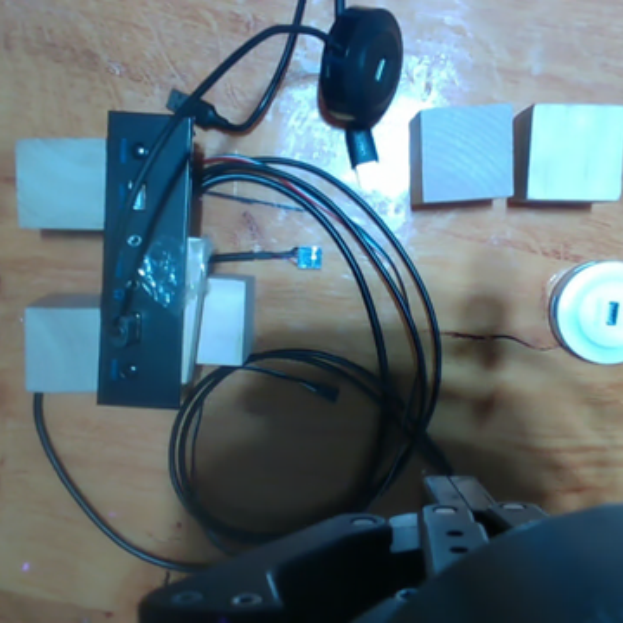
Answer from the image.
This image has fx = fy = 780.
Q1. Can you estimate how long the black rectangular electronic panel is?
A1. 0.145 meters

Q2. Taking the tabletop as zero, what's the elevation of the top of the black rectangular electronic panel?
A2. 0.091 meters

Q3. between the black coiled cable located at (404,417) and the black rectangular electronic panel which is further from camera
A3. the black coiled cable

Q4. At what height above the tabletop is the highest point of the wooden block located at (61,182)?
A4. 0.053 meters

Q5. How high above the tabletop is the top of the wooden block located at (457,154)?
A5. 0.051 meters

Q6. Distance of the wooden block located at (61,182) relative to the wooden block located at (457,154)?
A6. 0.211 meters

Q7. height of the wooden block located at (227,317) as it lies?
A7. 0.051 meters

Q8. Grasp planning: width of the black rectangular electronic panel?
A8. 0.041 meters

